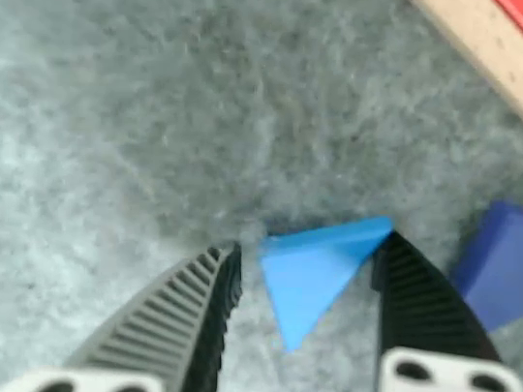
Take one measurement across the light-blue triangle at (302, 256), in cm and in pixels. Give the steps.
Real span ≈ 2.3 cm
Endpoints: (276, 235), (343, 289)
Span in pixels = √((343 - 276)² + (289 - 235)²) = 86 px
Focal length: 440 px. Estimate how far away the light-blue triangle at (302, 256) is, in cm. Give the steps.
Distance from the camera = focal length · real span / span in pixels = 440 · 2.3 / 86 = 11.8 cm
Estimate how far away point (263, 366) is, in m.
0.137
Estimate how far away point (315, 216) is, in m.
0.116
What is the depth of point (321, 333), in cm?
13.2
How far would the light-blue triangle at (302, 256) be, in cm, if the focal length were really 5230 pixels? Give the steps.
Distance from the camera = focal length · real span / span in pixels = 5230 · 2.3 / 86 = 139.9 cm
